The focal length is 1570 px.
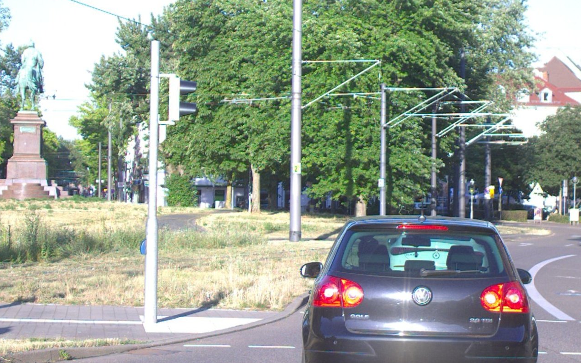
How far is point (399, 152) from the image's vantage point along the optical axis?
77735 millimetres

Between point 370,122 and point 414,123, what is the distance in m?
2.17

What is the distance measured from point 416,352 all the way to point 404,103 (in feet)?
222

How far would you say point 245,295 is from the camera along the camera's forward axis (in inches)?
937

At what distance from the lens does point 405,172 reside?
261ft

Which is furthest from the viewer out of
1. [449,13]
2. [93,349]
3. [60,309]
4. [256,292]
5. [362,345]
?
[449,13]

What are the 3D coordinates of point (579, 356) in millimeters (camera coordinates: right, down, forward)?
(3155, 1901, 17123)

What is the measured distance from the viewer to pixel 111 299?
23231 mm

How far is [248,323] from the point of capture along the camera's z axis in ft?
65.2

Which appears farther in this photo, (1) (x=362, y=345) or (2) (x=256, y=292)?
(2) (x=256, y=292)

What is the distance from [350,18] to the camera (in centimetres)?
7639

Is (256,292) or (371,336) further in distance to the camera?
(256,292)

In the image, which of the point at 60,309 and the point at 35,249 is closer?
the point at 60,309

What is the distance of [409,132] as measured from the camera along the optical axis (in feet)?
255

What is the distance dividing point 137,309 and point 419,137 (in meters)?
57.2

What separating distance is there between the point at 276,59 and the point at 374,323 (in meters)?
69.5

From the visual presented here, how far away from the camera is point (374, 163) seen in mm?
78824

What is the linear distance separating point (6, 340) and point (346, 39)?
60116mm

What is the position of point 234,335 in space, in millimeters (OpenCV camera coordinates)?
(-654, 1773, 18227)

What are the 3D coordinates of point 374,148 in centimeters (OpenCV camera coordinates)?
(426, -163, 7936)

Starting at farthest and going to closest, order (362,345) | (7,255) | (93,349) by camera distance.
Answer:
(7,255), (93,349), (362,345)

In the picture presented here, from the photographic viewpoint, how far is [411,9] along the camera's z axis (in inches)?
3060

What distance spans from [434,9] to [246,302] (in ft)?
179
